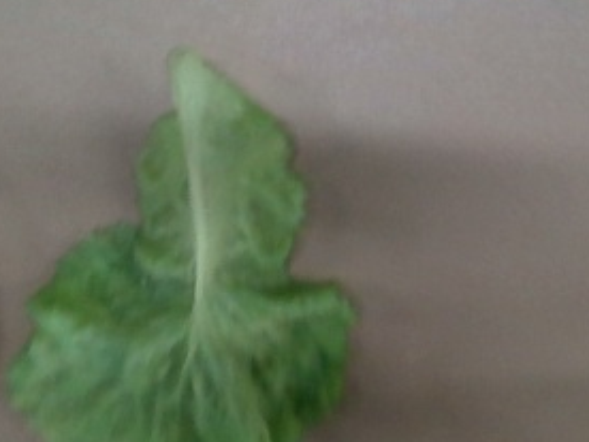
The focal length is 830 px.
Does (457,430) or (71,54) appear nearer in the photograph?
(71,54)

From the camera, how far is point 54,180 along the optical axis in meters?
0.301

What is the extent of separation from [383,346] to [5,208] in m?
0.149

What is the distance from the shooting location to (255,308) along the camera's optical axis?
292 mm

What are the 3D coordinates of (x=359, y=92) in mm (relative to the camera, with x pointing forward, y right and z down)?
(291, 23, -45)

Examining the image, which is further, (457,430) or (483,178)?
(457,430)

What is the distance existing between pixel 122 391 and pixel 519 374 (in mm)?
147

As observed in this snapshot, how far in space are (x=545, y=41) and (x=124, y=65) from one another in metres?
0.147

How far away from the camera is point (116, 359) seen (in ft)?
0.961

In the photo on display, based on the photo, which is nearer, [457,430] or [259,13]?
[259,13]

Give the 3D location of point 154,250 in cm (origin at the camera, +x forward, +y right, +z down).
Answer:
(29.3, -4.9, 1.1)

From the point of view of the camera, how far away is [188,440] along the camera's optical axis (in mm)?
301

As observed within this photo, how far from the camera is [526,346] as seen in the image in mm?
309

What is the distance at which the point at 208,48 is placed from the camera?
289 millimetres

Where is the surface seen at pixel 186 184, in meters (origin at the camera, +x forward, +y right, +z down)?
(0.288, -0.037, -0.013)

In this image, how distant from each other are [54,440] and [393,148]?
165 mm

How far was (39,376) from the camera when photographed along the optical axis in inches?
11.75

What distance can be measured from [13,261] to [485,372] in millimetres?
182

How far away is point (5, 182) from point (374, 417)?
0.164 m

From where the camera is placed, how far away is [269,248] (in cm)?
29.1

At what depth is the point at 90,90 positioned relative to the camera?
29.3 cm
